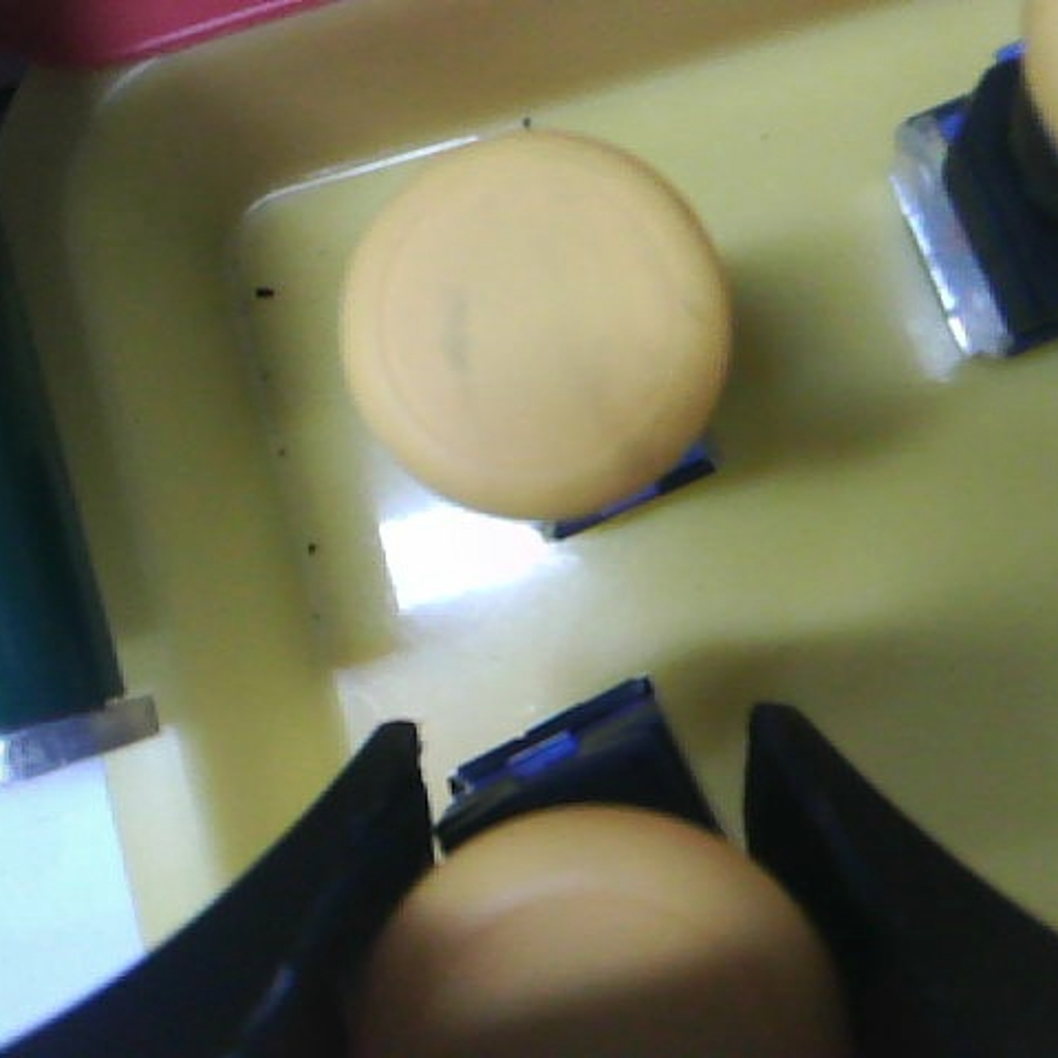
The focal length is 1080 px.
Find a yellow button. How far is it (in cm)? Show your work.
Location: (536, 320)
Edge pixels: (402, 464), (675, 191)
Size in pixels = sqrt((675 - 402)^2 + (464 - 191)^2) = 386 px
Actual size ≈ 3.7 cm
Distance from the camera = focal length * actual size / size in pixels = 1080 * 3.7 / 386 = 10.4 cm
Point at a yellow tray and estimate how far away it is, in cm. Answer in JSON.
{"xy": [1008, 571], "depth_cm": 16.9}
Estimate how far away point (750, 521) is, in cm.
17.4
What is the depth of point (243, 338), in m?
0.182
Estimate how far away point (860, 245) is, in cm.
17.3
